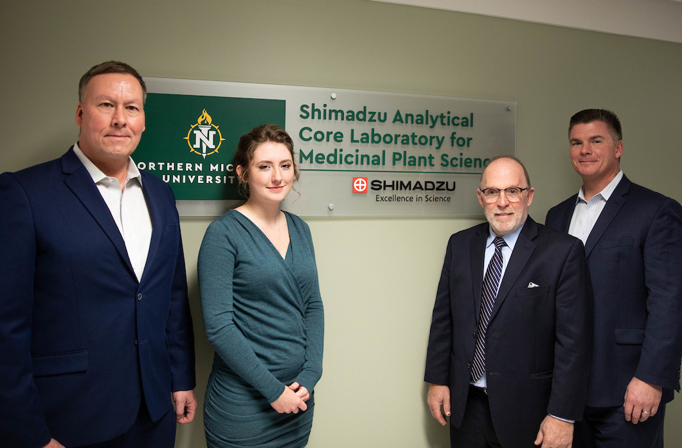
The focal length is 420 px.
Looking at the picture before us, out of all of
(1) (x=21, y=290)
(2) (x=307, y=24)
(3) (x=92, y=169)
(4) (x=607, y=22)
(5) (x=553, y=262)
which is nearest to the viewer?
(1) (x=21, y=290)

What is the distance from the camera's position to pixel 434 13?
216 cm

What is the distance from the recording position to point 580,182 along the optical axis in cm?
240

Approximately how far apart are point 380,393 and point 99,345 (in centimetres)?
138

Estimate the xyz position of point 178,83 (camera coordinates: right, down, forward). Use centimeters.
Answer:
(-73, -63, 188)

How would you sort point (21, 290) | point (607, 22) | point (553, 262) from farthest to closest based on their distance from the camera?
point (607, 22) > point (553, 262) > point (21, 290)

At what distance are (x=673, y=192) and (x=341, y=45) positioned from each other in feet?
7.13

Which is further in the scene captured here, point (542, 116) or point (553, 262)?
point (542, 116)

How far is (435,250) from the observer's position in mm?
2215

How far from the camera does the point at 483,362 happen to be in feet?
5.60

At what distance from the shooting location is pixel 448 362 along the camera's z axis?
1.93m

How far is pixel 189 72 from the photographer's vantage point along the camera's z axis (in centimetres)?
191

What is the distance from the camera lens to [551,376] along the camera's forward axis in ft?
5.55

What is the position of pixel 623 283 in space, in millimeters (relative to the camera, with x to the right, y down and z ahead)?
(1209, 256, 1789)

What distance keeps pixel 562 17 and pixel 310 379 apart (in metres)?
2.32

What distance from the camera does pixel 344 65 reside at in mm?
2072

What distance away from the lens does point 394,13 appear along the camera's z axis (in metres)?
2.11

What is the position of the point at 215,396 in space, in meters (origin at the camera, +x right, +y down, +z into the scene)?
(-0.48, 0.66, 1.60)

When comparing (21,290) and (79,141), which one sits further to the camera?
(79,141)

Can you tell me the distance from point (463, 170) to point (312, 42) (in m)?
1.01

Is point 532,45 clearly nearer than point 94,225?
No

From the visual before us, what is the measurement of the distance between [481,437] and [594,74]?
2055 mm

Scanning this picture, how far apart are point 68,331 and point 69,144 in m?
0.95
